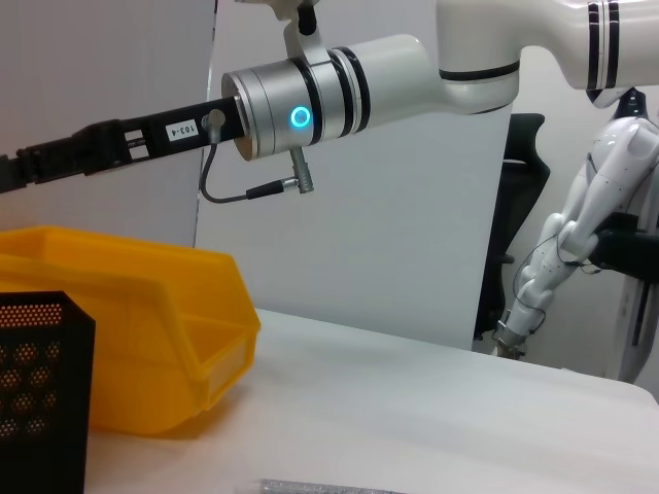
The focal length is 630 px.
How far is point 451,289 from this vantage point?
32.52 inches

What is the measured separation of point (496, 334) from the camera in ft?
6.613

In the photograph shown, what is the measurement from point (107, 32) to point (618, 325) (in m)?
1.908

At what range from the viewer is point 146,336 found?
43.7 centimetres

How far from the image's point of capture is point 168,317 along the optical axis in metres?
0.428

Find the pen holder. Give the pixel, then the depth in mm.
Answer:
(36,396), 348 mm

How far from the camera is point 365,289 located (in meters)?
0.849

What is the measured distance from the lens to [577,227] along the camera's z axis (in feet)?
5.961

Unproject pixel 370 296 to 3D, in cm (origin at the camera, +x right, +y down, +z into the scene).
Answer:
(6.5, 6.4, 84.9)

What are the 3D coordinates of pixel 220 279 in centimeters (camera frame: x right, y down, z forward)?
(-9.0, 2.7, 55.5)

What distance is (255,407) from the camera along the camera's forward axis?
539mm

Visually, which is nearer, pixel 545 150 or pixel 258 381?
pixel 258 381

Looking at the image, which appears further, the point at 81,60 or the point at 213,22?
the point at 213,22

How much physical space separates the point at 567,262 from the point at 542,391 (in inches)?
49.22

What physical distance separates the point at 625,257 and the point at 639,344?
12.47 inches

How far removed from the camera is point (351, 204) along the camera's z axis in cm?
84.0

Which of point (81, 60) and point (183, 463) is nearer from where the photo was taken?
point (183, 463)

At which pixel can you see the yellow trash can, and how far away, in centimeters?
(134, 308), 43.5 centimeters

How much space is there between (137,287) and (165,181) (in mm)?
388
